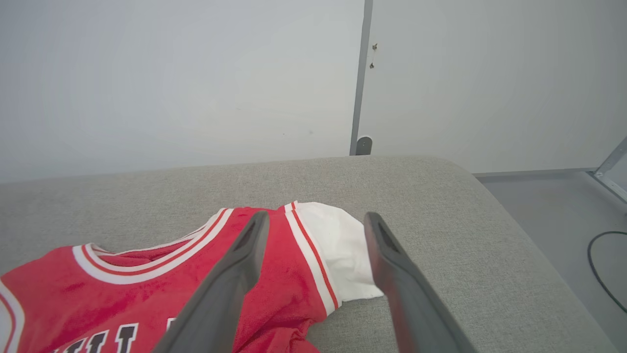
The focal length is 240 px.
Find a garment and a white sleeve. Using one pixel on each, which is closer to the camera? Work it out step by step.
Garment: at (94, 300), depth ≈ 19.7 cm
White sleeve: at (334, 229), depth ≈ 23.6 cm
Compare the depths: 19.7 < 23.6
Closer: garment
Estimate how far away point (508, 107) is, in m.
0.642
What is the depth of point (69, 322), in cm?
18.4
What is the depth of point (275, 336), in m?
0.165
